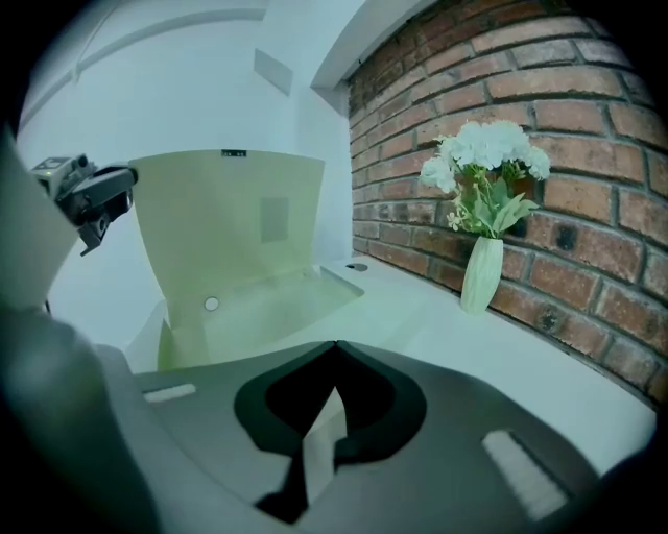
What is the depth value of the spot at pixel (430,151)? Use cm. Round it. 25
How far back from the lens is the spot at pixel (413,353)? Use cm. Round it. 16
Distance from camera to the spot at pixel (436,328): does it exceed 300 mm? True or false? False
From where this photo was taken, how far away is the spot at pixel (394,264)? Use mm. 427
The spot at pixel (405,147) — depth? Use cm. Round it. 30
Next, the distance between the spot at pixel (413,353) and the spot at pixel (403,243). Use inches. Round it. 11
